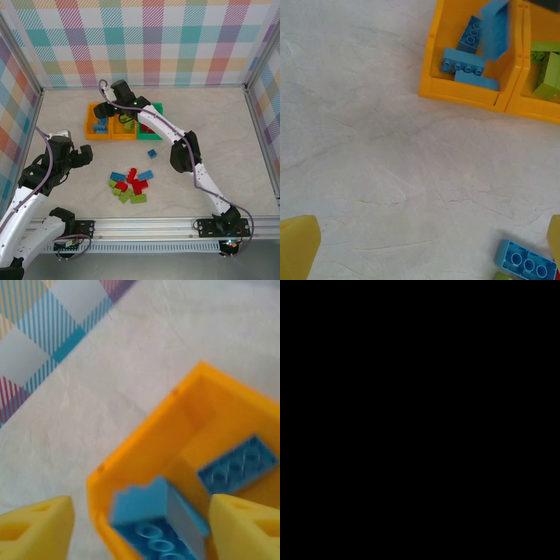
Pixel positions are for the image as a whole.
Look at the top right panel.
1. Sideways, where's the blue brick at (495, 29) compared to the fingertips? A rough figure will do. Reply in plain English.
Something like 8 cm right.
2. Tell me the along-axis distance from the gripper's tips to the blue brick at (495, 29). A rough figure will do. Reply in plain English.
Roughly 25 cm ahead of the tips.
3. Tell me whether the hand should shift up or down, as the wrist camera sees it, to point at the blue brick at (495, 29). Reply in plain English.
Up, in its own frame.
